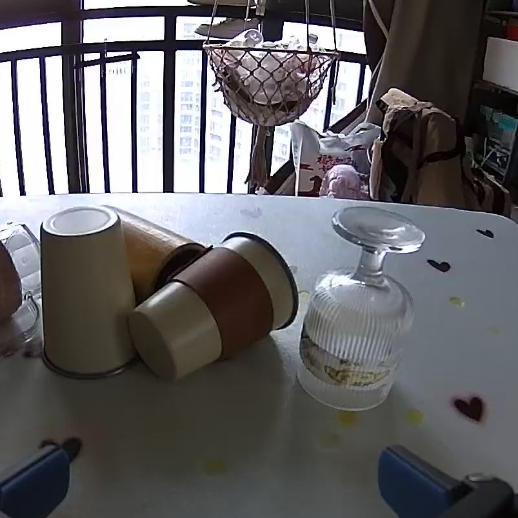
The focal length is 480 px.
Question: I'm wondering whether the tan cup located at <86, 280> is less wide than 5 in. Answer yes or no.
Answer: yes

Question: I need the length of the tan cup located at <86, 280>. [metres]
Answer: approx. 0.12 m

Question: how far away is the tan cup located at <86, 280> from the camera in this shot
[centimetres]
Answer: approx. 30 cm

